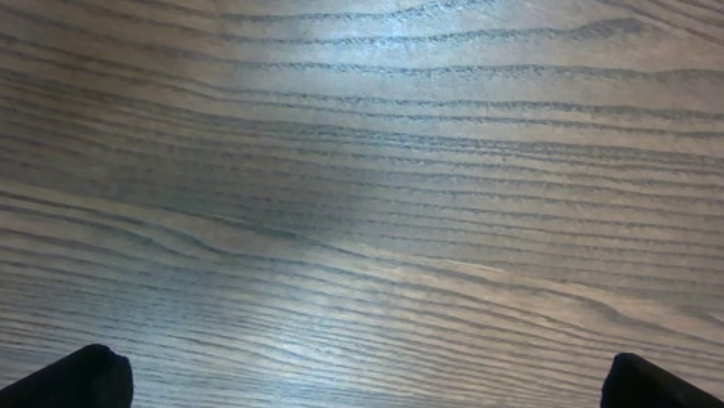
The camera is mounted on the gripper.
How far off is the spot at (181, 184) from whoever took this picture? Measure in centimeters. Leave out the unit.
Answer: 19.2
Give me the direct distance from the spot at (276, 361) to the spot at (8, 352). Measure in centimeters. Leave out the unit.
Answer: 10.8
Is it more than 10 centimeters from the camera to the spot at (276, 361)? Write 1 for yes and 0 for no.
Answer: 1
